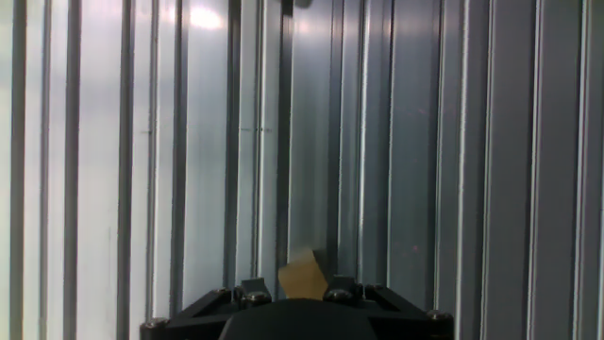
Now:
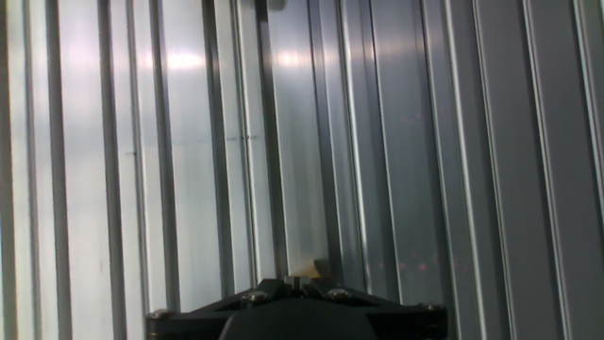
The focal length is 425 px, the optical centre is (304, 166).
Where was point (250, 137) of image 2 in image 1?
[263, 129]
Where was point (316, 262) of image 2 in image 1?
[315, 252]
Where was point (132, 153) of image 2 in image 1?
[147, 132]
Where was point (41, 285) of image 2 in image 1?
[49, 251]
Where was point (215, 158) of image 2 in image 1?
[228, 146]
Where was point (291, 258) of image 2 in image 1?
[291, 247]
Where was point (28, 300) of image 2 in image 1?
[36, 265]
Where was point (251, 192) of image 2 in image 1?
[260, 182]
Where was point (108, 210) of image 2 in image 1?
[120, 186]
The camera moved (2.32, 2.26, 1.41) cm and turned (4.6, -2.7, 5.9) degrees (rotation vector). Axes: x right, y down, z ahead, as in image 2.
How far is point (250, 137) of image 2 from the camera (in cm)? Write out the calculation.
In image 1: (263, 129)
Lens distortion: small
Corrected for the turn = (263, 129) rotated by (-4.6, 2.7, -5.9) degrees = (281, 167)
Parallax in x = 281 - 250 = 31 px
Pixels from centre = 281 - 304 = -23 px
Depth = (focal length · move right - pixels from centre · move ahead) / parallax = (425 · 2.32 - (-23) · 1.41) / 31 = (986 - (-32.43)) / 31 = 1018.43 / 31 = 32.9 cm
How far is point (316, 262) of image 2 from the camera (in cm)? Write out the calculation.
In image 1: (315, 252)
Lens distortion: small
Corrected for the turn = (315, 252) rotated by (-4.6, 2.7, -5.9) degrees = (346, 286)
Parallax in x = 346 - 316 = 30 px
Pixels from centre = 346 - 304 = 42 px
Depth = (focal length · move right - pixels from centre · move ahead) / parallax = (425 · 2.32 - 42 · 1.41) / 30 = (986 - 59.22) / 30 = 926.78 / 30 = 30.9 cm
